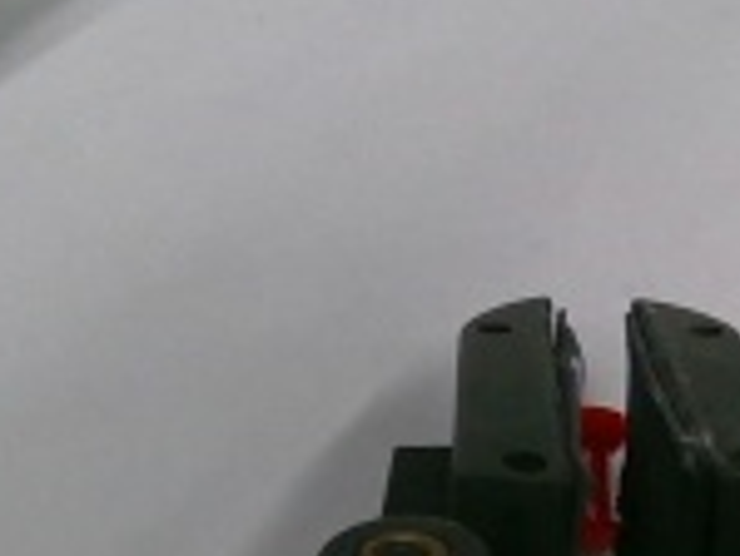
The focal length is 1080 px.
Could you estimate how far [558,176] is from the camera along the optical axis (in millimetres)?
131

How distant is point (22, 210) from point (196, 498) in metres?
0.038

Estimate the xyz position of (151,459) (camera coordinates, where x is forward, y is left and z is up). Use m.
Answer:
(0.108, 0.021, -0.018)

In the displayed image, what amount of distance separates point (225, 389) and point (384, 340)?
0.017 metres

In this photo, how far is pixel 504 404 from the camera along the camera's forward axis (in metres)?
0.083

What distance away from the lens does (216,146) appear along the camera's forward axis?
0.423 feet

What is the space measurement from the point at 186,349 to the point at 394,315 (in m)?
0.022

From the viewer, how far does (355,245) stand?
123 mm

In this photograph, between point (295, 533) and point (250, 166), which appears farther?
point (250, 166)

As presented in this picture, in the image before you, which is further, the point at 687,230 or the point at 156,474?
the point at 687,230

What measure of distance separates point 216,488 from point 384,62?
0.059m

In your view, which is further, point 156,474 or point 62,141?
point 62,141

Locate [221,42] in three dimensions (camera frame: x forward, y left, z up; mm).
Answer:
(138, 17, 28)

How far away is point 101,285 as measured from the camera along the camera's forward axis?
4.64 inches

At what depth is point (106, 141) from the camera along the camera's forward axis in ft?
0.421

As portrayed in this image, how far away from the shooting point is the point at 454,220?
0.126 metres

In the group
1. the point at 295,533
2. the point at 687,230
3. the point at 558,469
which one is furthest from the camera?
the point at 687,230

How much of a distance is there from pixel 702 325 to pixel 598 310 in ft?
0.092

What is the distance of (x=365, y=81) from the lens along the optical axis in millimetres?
136

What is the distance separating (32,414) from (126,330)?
0.041 feet

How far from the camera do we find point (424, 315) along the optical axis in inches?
4.68

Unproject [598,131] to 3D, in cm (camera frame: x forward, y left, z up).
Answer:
(13.5, -2.9, 1.8)

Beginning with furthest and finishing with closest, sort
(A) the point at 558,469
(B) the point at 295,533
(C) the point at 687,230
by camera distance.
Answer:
(C) the point at 687,230 → (B) the point at 295,533 → (A) the point at 558,469
